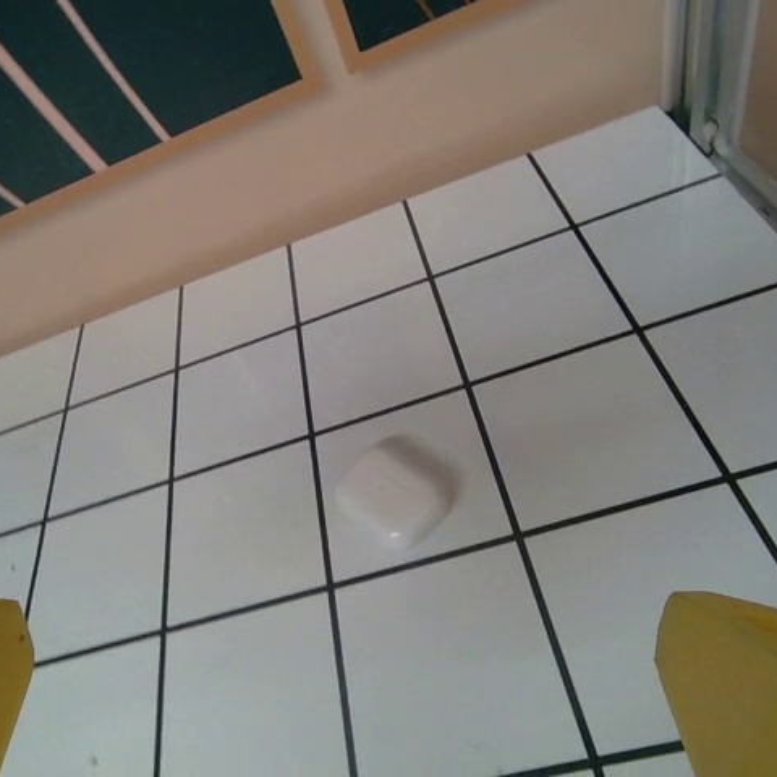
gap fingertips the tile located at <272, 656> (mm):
252
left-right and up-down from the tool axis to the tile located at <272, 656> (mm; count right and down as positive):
(-31, 190)
